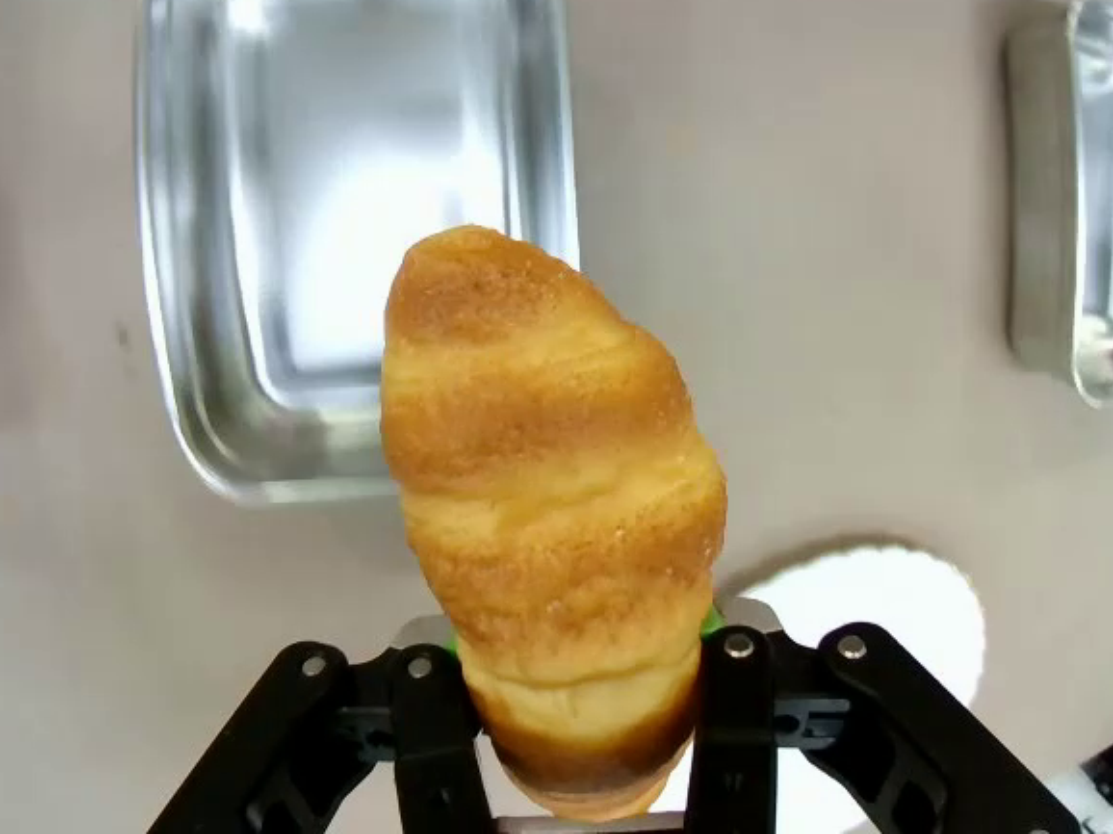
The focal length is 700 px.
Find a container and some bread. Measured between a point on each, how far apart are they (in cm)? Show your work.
Container: at (353, 81), depth ≈ 22.3 cm
Bread: at (553, 467), depth ≈ 9.3 cm
Difference across the image ≈ 13.4 cm
Depth difference = 22.3 − 9.3 = 13.0 cm
Total distance = √(difference across the image² + depth difference²) = √(13.4² + 13.0²) = 18.7 cm
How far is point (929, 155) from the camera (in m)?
0.261
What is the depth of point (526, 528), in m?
0.093
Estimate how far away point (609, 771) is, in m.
0.101
